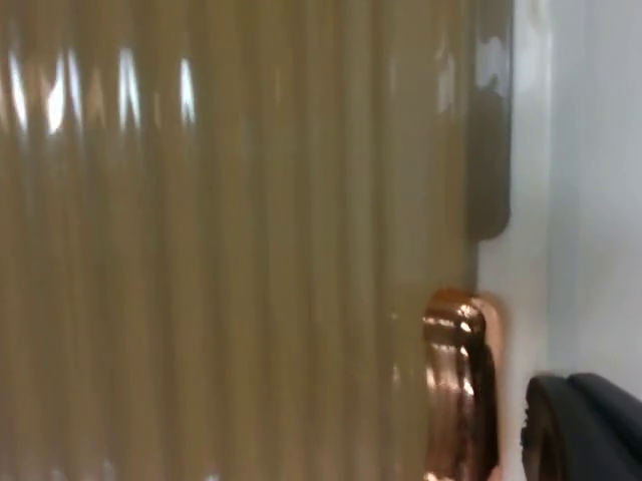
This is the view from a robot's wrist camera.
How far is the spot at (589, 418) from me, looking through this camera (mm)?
98 millimetres

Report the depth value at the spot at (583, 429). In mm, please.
95 millimetres

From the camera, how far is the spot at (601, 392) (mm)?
108 millimetres

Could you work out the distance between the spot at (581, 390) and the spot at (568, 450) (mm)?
22 millimetres

